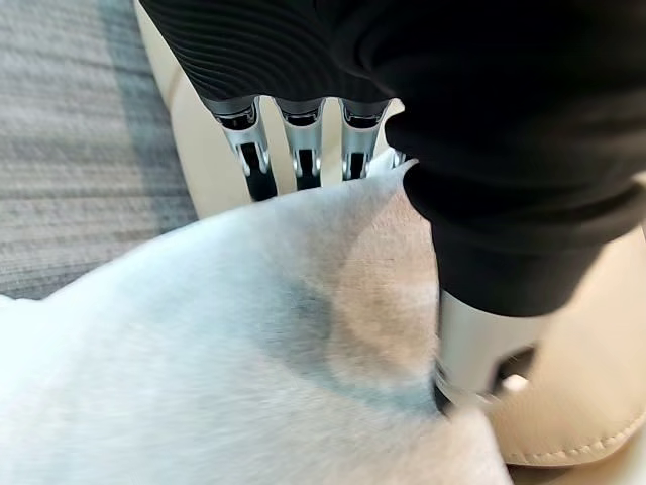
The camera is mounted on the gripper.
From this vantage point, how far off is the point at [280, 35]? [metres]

about 0.066 metres

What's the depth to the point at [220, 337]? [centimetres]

about 12.8 centimetres

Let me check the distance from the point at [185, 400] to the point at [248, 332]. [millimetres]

about 32 millimetres

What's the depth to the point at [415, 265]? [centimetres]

about 12.6 centimetres

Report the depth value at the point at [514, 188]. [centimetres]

about 4.7 centimetres

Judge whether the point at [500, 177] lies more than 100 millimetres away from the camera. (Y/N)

N

